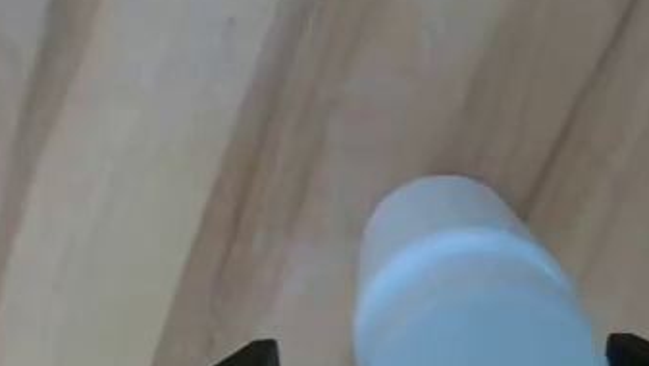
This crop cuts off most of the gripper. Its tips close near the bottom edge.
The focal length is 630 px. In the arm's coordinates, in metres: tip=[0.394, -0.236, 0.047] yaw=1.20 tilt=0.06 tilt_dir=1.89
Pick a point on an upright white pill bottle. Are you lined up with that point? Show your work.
Upright white pill bottle: at (476, 347)
Where the gripper would land: (438, 355)
Error right in the picture ~ 0.003 m
Error up in the picture ~ 0.012 m
Picture right, in the arm's axes = (cos(yaw), sin(yaw)) = (cos(1.20), sin(1.20)) = (0.362, 0.932)
Picture up, in the arm's axes = (-sin(yaw), cos(yaw)) = (-0.932, 0.362)
Move = error right * picture right + error up * picture up = 0.003 * (0.362, 0.932) + 0.012 * (-0.932, 0.362) = (-0.010, 0.007) m
New position = tip + move = (0.394, -0.236) + (-0.010, 0.007) = (0.384, -0.229) m
Length of the move = sqrt((-0.010)**2 + 0.007**2) = 0.012 m
Lined up (within 0.02 m)? 0.012 < 0.02, so yes
